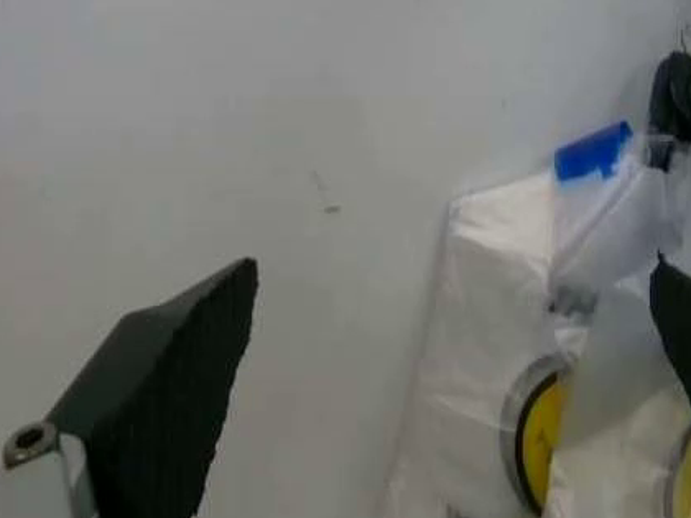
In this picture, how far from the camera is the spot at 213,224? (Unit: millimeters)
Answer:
417 millimeters
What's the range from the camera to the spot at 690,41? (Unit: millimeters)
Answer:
414 millimeters
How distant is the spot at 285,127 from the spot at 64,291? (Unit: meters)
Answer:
0.188 meters
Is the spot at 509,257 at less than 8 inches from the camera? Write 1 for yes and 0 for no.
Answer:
0
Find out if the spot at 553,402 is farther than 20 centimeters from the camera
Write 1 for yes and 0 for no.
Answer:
1
